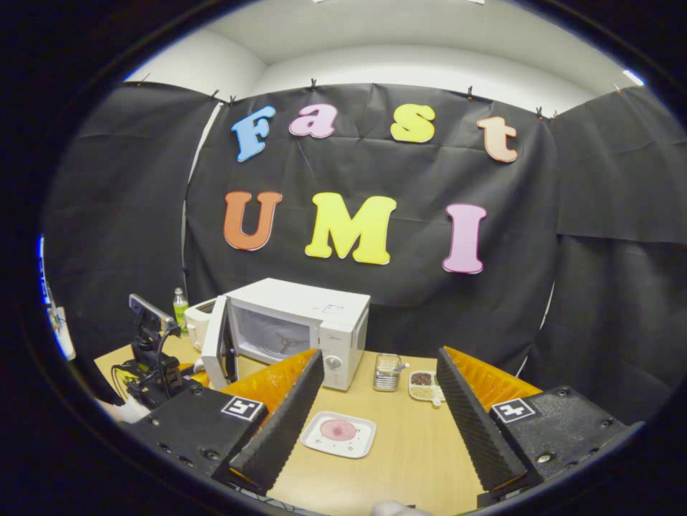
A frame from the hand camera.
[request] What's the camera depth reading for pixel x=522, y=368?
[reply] Approx. 74.5 centimetres.
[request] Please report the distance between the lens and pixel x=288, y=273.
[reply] Approx. 99.3 centimetres.
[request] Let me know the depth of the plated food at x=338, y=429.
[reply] Approx. 39.1 centimetres.
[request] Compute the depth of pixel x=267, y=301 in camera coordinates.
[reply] Approx. 64.1 centimetres.
